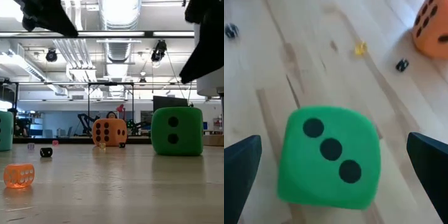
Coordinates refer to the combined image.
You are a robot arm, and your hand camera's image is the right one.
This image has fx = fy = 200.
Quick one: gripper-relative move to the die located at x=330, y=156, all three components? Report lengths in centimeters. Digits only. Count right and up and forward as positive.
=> -0.3, -3.0, +3.6
